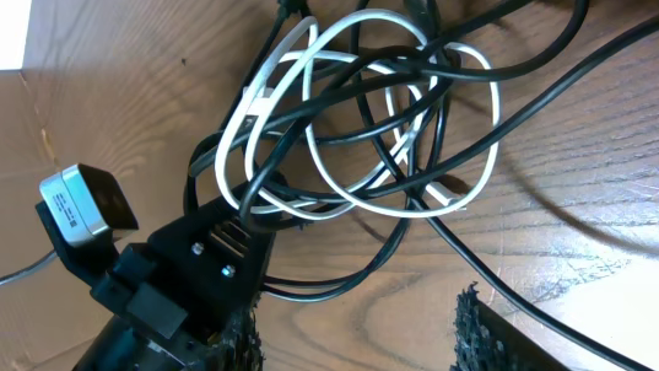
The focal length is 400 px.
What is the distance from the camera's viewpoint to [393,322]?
27.5cm

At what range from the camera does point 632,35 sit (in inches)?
5.60

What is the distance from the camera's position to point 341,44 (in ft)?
0.78

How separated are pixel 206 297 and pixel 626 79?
0.702ft

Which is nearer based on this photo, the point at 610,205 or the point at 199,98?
the point at 610,205

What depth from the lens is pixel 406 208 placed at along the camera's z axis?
8.66 inches

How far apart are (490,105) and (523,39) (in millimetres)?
31

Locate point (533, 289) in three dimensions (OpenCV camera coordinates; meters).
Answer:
(0.104, 0.053, 0.197)

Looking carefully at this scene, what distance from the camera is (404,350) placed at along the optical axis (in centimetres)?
27.6

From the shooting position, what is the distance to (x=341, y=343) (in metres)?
0.33

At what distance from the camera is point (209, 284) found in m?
0.21

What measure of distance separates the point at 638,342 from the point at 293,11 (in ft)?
0.85

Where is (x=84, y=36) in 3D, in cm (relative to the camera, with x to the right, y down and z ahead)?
(-33.1, -20.1, 55.3)

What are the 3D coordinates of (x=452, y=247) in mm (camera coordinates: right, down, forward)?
(71, 36, 225)

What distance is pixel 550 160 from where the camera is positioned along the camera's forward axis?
0.18 metres

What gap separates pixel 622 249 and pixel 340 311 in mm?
204

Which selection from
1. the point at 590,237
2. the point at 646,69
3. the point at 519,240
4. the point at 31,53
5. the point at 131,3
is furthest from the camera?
the point at 31,53

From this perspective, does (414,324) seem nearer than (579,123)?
No

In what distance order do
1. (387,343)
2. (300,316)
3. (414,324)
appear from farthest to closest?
(300,316) > (387,343) > (414,324)

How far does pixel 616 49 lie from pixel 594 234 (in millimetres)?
77

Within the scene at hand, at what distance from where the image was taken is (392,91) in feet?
0.74

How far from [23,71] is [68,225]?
2.845 feet

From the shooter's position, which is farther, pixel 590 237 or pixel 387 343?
pixel 387 343
